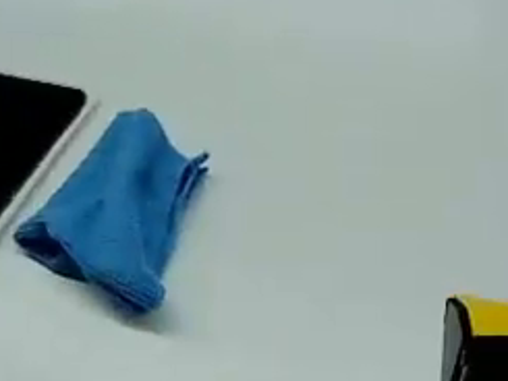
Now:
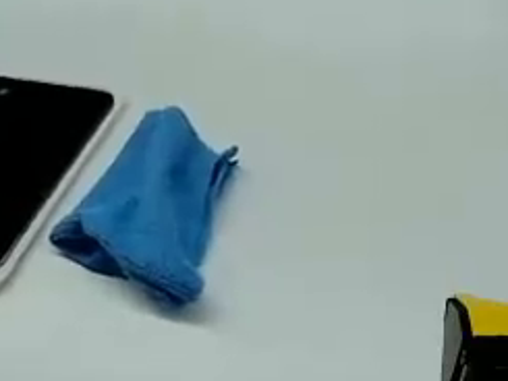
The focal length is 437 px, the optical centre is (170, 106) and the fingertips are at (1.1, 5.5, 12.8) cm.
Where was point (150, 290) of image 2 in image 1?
[111, 297]
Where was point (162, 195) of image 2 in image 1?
[128, 200]
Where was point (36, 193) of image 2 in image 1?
[5, 189]
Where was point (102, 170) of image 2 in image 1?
[70, 171]
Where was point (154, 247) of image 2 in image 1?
[117, 253]
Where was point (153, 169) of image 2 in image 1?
[120, 173]
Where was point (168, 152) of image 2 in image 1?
[137, 155]
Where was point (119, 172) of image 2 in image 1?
[86, 174]
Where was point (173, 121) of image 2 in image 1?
[144, 123]
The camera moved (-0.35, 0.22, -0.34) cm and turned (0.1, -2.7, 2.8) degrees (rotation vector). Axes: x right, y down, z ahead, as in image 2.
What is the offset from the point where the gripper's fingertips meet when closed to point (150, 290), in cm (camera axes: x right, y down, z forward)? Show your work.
In image 1: (111, 297)
Lens distortion: too large to triangulate
Depth by eye: about 19.1 cm
Right of the camera: about -0.9 cm
Down from the camera: about 8.6 cm
From the fingertips = (right, down, depth) - fingertips = (-0.9, 8.6, 19.1) - (1.1, 5.5, 12.8) = (-2.0, 3.1, 6.3) cm
Is that point where the fingertips would close? no
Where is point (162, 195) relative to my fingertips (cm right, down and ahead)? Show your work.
In image 1: (128, 200)
Lens distortion: small
Without the rotation = (128, 200) rotated by (-0.1, 2.7, -2.8) degrees = (153, 202)
Disparity in x = 153 - 162 = -9 px, too small to triangulate
Depth by eye: about 20.4 cm
Right of the camera = (x - centre x) * depth / focal length = (162 - 170) * 20.4 / 437 = -0.4 cm
Down from the camera = (y - centre y) * depth / focal length = (195 - 106) * 20.4 / 437 = 4.2 cm
From the fingertips = (right, down, depth) - fingertips = (-0.4, 4.2, 20.4) - (1.1, 5.5, 12.8) = (-1.5, -1.3, 7.6) cm
Is that point where the fingertips would close? no
